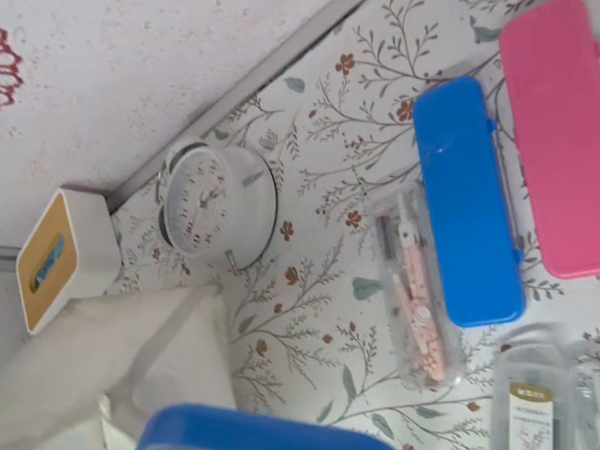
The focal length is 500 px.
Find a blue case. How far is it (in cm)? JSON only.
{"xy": [478, 253], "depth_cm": 34.0}
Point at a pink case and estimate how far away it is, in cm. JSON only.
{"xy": [583, 194], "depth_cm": 29.8}
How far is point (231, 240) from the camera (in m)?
0.470
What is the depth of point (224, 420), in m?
0.081
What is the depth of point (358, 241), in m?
0.423
